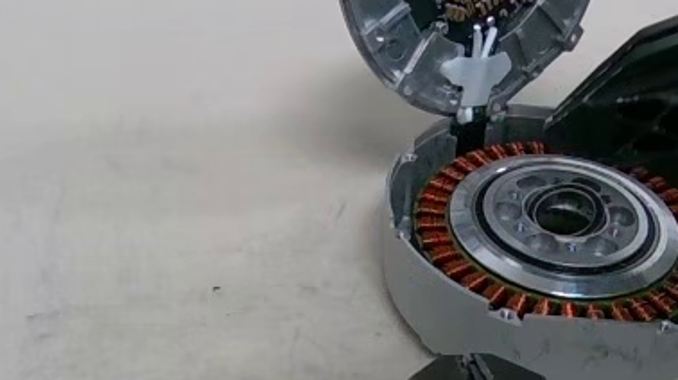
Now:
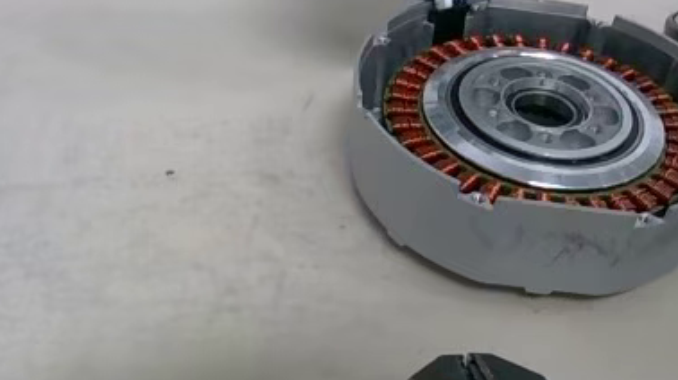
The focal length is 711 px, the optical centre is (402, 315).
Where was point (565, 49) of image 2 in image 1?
[580, 154]
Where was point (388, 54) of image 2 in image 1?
[415, 169]
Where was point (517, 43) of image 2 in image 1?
[535, 150]
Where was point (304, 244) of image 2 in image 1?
[343, 354]
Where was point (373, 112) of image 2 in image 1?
[404, 229]
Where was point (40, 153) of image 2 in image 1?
[96, 273]
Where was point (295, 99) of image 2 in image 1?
[328, 208]
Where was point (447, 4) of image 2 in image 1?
[468, 118]
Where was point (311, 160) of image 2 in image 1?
[346, 269]
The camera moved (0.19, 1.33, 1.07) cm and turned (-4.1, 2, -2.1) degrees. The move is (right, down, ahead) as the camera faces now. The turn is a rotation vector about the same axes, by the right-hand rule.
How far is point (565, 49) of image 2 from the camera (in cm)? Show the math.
Same point in image 1: (580, 154)
Lens distortion: small
Corrected for the turn = (580, 154) rotated by (4.1, -2, 2.1) degrees = (564, 107)
Parallax in y = 107 - 49 = 58 px
Pixels from centre = 107 - 315 = -208 px
Depth = (focal length * move down - pixels from centre * move ahead) / parallax = (711 * 1.33 - (-208) * 1.07) / 58 = (945.63 - (-222.56)) / 58 = 1168.19 / 58 = 20.1 cm
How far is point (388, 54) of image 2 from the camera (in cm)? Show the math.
Same point in image 1: (415, 169)
Lens distortion: small
Corrected for the turn = (415, 169) rotated by (4.1, -2, 2.1) degrees = (397, 115)
Parallax in y = 115 - 54 = 61 px
Pixels from centre = 115 - 315 = -200 px
Depth = (focal length * move down - pixels from centre * move ahead) / parallax = (711 * 1.33 - (-200) * 1.07) / 61 = (945.63 - (-214)) / 61 = 1159.63 / 61 = 19.0 cm
